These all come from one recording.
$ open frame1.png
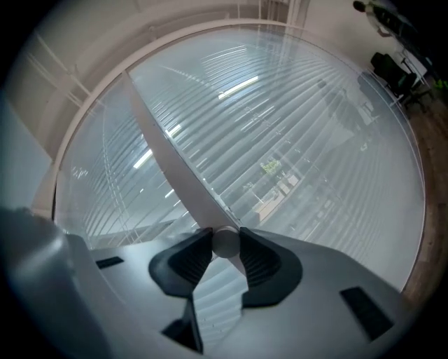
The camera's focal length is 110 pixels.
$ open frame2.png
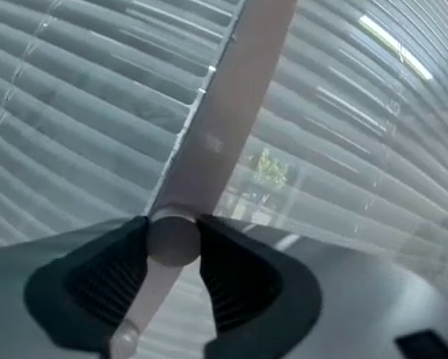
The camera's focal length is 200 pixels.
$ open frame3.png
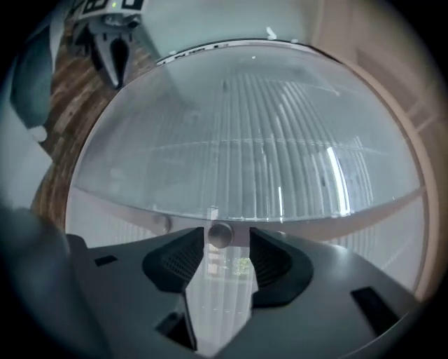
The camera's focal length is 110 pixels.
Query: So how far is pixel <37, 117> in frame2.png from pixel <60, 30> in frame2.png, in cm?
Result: 7.6 cm
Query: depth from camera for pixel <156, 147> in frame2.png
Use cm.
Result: 13.9 cm
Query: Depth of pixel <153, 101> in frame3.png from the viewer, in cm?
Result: 33.8 cm
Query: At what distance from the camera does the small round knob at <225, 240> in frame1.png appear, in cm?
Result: 10.6 cm
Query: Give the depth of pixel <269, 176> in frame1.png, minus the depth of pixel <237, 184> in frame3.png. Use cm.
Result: -3.5 cm
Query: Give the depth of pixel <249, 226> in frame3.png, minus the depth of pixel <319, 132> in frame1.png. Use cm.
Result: -2.1 cm
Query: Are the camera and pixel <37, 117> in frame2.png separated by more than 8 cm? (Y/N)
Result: Y
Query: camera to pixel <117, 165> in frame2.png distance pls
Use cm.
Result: 13.4 cm
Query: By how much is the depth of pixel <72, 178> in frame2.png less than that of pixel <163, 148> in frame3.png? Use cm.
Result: 10.6 cm
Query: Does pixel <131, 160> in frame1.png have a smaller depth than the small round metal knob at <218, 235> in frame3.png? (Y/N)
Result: N
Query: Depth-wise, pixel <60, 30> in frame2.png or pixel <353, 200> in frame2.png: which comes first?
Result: Pixel <60, 30> in frame2.png
